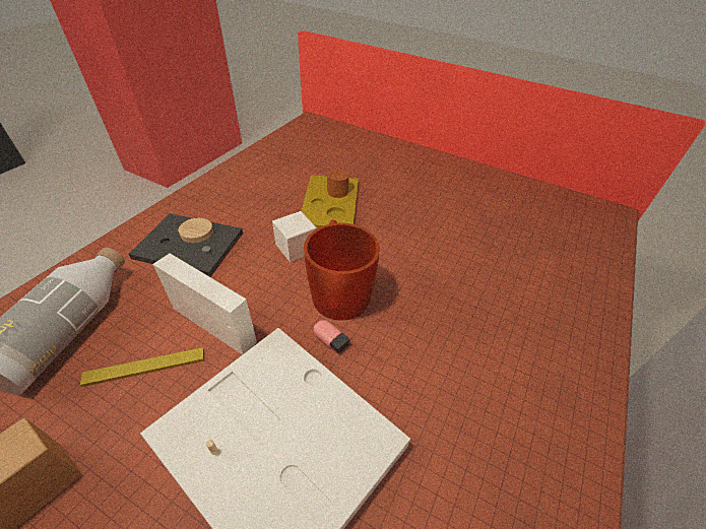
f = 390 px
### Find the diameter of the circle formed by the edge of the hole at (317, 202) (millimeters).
21

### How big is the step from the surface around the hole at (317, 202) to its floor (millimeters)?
5

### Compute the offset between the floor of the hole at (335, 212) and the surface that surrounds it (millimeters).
7

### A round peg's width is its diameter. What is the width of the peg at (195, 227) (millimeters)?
46

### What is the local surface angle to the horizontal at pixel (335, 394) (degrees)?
0

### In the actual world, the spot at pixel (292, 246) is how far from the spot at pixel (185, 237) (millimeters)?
155

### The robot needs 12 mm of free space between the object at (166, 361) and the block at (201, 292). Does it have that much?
Yes.

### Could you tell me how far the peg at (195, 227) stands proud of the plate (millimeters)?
9

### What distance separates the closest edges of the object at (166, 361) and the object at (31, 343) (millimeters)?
32

